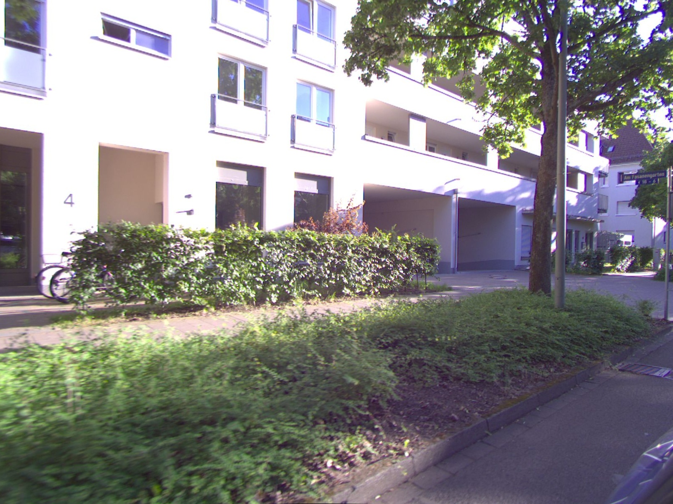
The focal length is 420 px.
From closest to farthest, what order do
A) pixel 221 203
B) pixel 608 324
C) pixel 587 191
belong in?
pixel 608 324 → pixel 221 203 → pixel 587 191

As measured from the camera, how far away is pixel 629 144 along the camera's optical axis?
46269 millimetres

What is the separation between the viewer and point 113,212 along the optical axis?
40.1 ft

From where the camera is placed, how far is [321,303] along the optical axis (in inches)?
365

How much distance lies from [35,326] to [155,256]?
196 cm

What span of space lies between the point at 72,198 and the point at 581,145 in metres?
31.9

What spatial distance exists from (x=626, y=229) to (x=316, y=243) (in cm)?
4808

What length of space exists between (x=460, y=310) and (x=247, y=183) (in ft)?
28.2

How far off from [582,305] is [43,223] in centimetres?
1100

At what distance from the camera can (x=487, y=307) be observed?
649 centimetres

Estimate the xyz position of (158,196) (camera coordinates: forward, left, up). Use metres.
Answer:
(12.78, 5.54, 1.66)

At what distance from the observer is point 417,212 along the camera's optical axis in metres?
21.7

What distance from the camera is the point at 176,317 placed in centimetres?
708

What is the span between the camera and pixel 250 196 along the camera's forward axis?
50.4 ft

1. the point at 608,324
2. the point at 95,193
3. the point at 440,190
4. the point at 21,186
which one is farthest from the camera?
the point at 440,190

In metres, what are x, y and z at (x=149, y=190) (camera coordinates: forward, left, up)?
(12.90, 5.89, 1.86)

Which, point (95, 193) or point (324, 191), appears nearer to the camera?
point (95, 193)

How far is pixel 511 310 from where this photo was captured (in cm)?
633

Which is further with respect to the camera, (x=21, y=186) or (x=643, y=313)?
(x=21, y=186)

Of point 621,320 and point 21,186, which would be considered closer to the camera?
point 621,320

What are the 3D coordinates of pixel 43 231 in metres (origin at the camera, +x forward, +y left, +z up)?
(9.24, 6.65, 0.46)

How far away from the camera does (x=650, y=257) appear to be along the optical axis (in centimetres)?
2934

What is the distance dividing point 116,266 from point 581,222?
32.0 m
